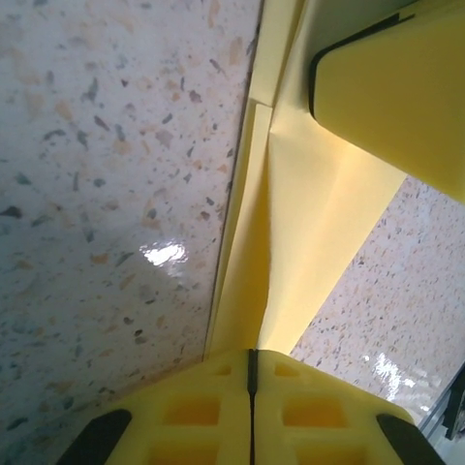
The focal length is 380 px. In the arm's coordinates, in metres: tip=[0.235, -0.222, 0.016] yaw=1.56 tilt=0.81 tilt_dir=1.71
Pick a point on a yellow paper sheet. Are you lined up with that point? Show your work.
Yellow paper sheet: pixel (301, 241)
Going straight down, the gripper lands at: (230, 355)
Offset right in the image ≈ 0.026 m
Offset up in the image ≈ 0.024 m
Image right, in the arm's axes = (cos(yaw), sin(yaw)) = (cos(1.56), sin(1.56)) = (0.011, 1.000)
Image up, in the arm's axes = (-sin(yaw), cos(yaw)) = (-1.000, 0.011)
Move = offset right × image right + offset up × image up = 0.026 × (0.011, 1.000) + 0.024 × (-1.000, 0.011) = (-0.024, 0.026) m
Goal = tip + move = (0.235, -0.222) + (-0.024, 0.026) = (0.211, -0.196) m
Distance to move = √((-0.024)² + 0.026²) = 0.035 m
Lined up (within 0.02 m)? 0.035 ≥ 0.02, so no
